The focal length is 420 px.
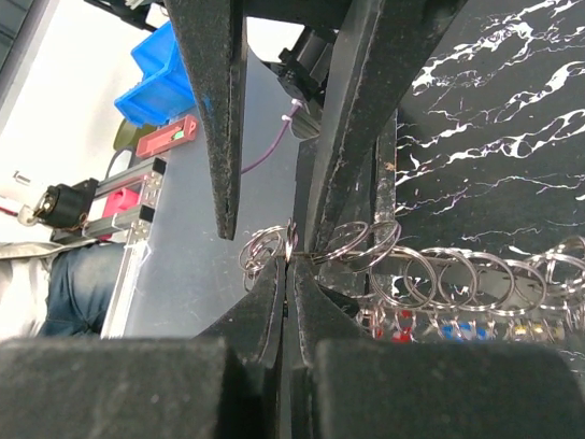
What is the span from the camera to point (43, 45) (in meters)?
2.15

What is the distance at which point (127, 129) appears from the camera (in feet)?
7.94

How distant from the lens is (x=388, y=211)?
48.7 cm

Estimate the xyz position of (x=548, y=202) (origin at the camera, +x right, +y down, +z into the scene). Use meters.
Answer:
(0.229, -0.015, 0.374)

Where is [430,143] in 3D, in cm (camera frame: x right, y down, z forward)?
(15.7, -8.6, 47.8)

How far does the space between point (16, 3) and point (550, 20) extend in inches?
98.15

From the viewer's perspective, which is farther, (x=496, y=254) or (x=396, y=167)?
(x=396, y=167)

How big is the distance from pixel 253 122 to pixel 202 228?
20.4 cm

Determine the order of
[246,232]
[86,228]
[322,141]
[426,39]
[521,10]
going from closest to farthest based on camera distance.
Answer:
1. [426,39]
2. [322,141]
3. [521,10]
4. [246,232]
5. [86,228]

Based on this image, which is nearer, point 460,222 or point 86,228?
point 460,222

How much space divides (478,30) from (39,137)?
2.21 metres

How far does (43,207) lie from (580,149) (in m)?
1.06

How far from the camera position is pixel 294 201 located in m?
0.59

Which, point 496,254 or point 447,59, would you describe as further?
point 447,59

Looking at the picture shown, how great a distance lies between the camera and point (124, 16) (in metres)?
1.62

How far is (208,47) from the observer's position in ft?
0.32

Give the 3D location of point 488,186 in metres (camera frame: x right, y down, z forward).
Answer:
(0.194, -0.033, 0.416)

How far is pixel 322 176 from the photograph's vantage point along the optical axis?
126 millimetres

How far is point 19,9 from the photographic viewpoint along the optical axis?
2.08 m

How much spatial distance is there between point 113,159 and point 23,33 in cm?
75.0

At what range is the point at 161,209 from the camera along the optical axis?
0.84 m

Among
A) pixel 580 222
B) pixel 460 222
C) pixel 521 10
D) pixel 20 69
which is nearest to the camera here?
pixel 580 222

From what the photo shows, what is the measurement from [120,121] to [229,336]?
2669mm
